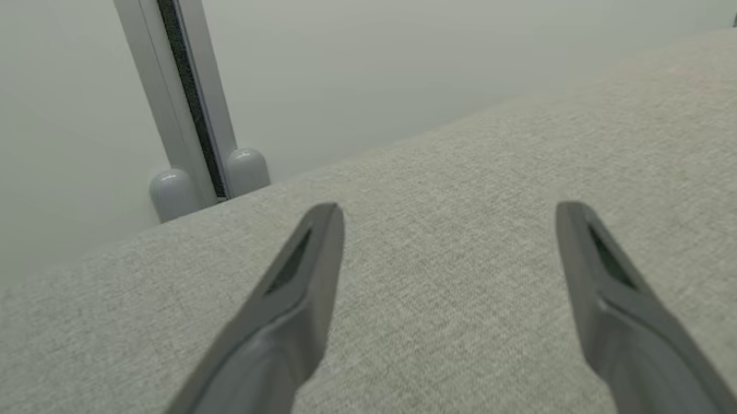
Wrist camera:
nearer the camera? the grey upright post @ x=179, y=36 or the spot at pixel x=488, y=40 The grey upright post @ x=179, y=36 is closer to the camera.
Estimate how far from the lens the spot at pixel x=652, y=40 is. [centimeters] Roughly 82.6 cm.
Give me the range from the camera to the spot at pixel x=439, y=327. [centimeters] About 16.3 cm from the camera.
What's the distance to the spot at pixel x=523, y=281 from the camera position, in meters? 0.174 m.
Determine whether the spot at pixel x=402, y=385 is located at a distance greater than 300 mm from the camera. No
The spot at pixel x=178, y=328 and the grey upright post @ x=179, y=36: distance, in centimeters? Roughly 40.3 cm in a straight line.
